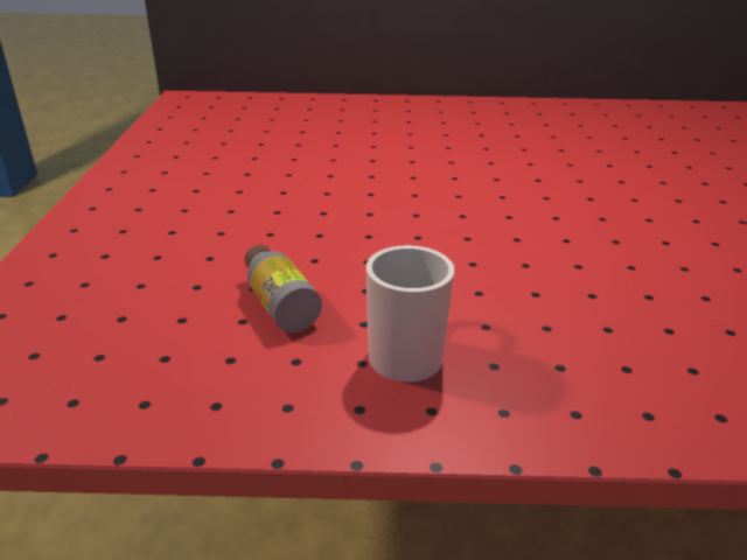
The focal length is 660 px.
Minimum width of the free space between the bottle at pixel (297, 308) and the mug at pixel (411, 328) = 5.6 cm
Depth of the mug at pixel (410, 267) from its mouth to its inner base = 8.8 cm
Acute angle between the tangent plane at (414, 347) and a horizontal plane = 88 deg
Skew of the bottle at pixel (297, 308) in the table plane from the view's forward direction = 29 deg
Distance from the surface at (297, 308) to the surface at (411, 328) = 12.4 cm
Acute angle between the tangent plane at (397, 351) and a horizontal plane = 88 deg
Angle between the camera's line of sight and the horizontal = 32 deg
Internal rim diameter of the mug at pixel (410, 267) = 6.2 cm
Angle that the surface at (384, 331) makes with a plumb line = 2 deg
